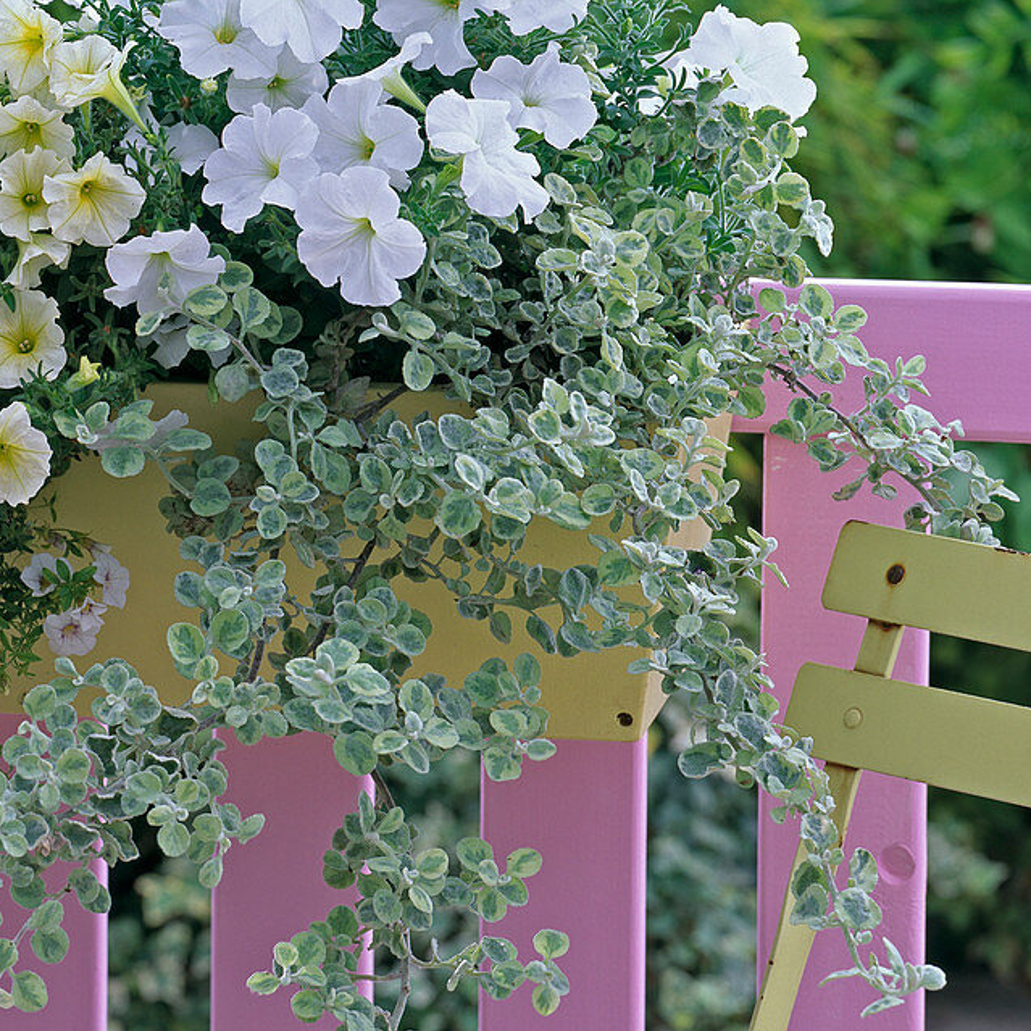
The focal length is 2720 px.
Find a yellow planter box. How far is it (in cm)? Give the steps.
Position in the image: (449, 641)
Edges: (55, 507), (662, 694)
Size in the image = sqrt((662 - 55)^2 + (694 - 507)^2) = 635 px
Real size: about 30.4 cm
Depth = focal length * real size / size in the image = 2720 * 30.4 / 635 = 130.2 cm
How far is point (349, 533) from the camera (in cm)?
119.8
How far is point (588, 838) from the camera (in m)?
1.464
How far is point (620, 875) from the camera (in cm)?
146.1
